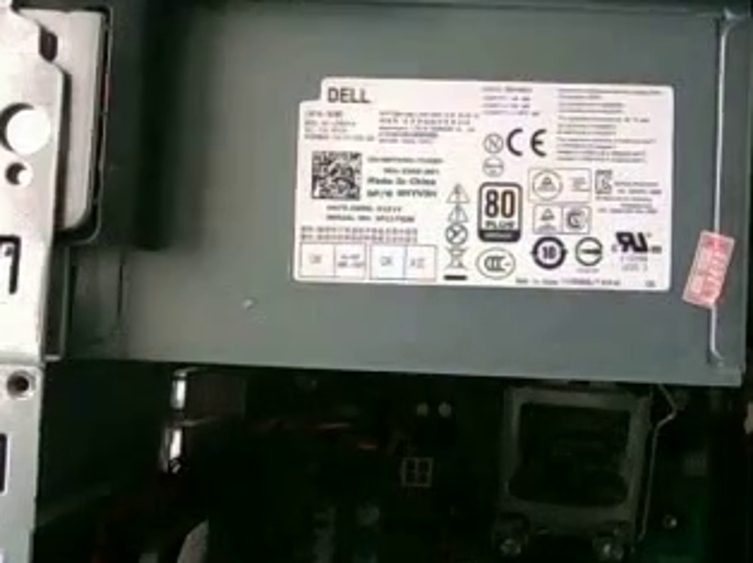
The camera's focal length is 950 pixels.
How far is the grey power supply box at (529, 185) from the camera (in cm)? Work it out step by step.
True span: about 12.1 cm
Edge pixels: (162, 170), (747, 194)
Span in pixels = sqrt((747 - 162)^2 + (194 - 170)^2) = 585 px
Depth = focal length * true span / span in pixels = 950 * 12.1 / 585 = 19.6 cm
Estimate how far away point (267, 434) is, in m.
0.330
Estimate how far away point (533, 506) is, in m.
0.327
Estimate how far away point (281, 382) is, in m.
0.336
